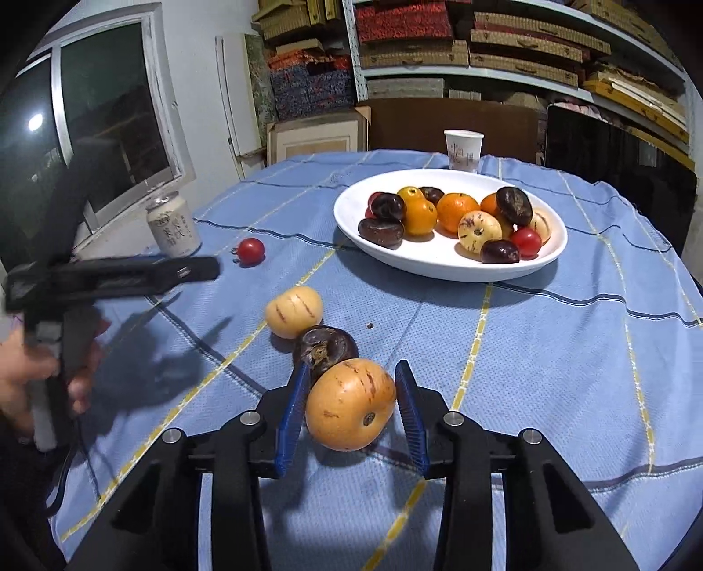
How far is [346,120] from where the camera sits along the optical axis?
1.153 metres

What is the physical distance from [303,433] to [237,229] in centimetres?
31.9

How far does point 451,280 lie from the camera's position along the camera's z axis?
19.9 centimetres

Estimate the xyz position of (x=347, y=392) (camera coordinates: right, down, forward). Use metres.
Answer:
(-0.002, 0.037, 0.103)

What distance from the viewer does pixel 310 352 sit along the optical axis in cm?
16.0

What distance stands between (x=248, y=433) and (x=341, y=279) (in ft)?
0.596

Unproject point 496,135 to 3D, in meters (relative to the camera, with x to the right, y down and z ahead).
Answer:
(0.649, -0.747, 0.934)

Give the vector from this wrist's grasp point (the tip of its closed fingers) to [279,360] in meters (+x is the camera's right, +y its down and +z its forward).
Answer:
(-0.053, 0.006, 0.053)

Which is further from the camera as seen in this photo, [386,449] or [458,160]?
[458,160]

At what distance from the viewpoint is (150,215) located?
273 millimetres

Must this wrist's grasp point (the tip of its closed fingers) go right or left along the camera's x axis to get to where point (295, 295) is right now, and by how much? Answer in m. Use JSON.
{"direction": "left", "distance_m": 0.039}

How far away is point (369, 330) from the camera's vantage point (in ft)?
0.634

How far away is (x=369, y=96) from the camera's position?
111.2 centimetres

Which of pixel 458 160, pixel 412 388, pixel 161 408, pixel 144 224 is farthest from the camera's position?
pixel 144 224

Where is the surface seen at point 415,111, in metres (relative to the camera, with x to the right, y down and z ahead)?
(0.296, -0.894, 1.037)

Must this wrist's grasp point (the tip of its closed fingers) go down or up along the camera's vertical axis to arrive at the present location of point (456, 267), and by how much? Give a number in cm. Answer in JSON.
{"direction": "up", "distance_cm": 5.9}

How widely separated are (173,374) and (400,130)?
52.94 inches

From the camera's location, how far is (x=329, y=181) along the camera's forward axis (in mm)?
465

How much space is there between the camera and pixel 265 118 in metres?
1.350

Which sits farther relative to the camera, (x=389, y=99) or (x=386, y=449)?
(x=389, y=99)

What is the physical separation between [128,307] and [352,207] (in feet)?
1.025

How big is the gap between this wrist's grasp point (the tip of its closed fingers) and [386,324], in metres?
0.072

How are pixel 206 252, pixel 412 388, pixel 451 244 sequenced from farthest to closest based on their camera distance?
pixel 206 252 > pixel 451 244 > pixel 412 388

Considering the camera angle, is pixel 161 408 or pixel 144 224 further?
pixel 144 224

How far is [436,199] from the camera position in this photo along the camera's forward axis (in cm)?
29.5

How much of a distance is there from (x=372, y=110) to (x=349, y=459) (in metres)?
1.433

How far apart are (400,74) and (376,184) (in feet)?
3.799
